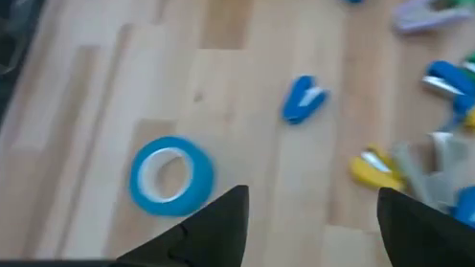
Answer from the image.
The breadth of the tape roll is about six centimetres.
